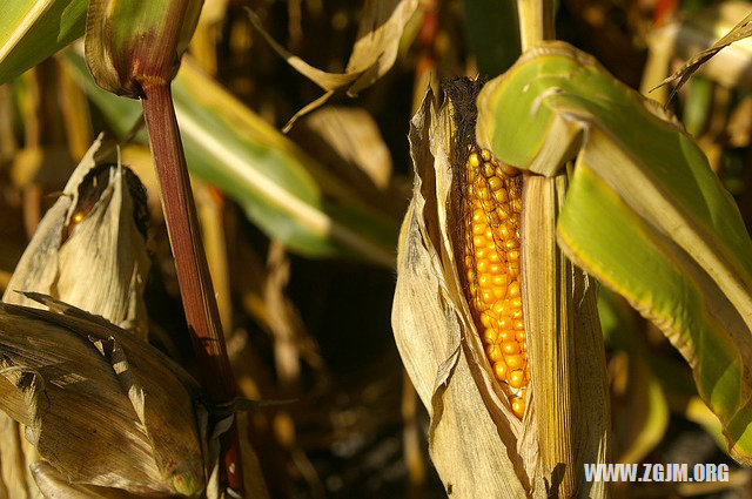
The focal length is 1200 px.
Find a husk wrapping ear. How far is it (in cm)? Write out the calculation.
Pixel: (460, 349)
Endpoints: (424, 99), (544, 493)
Apparent span = √((544 − 424)² + (493 − 99)²) = 412 px
Real span ≈ 17.1 cm
Depth = focal length × real span / apparent span = 1200 × 17.1 / 412 = 49.8 cm
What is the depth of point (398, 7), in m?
0.589
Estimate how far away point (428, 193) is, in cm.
50.4
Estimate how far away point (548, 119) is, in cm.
41.5
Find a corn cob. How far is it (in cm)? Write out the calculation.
Pixel: (496, 268)
Endpoints: (482, 150), (517, 416)
Apparent span = √((517 − 482)² + (416 − 150)²) = 268 px
Real span ≈ 10.9 cm
Depth = focal length × real span / apparent span = 1200 × 10.9 / 268 = 48.8 cm
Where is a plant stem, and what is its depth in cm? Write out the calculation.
Pixel: (190, 263)
Endpoints: (155, 87), (240, 492)
Apparent span = √((240 − 155)² + (492 − 87)²) = 414 px
Real span ≈ 17.1 cm
Depth = focal length × real span / apparent span = 1200 × 17.1 / 414 = 49.6 cm
